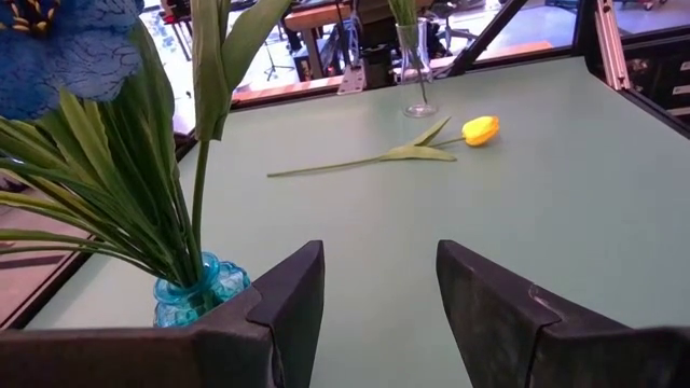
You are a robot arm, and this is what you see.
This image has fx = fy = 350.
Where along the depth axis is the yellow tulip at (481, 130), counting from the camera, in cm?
The yellow tulip at (481, 130) appears at a camera distance of 45 cm.
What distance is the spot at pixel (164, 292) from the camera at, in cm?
From the viewpoint of this photo, the spot at pixel (164, 292) is 18 cm away.
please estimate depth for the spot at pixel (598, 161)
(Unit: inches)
The estimated depth of the spot at pixel (598, 161) from the camera is 16 in.
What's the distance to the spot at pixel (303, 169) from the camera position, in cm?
From the lens, the spot at pixel (303, 169) is about 51 cm away.
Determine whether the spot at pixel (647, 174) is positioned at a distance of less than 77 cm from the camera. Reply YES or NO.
YES.
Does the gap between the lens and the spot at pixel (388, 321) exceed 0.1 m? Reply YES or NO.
YES.
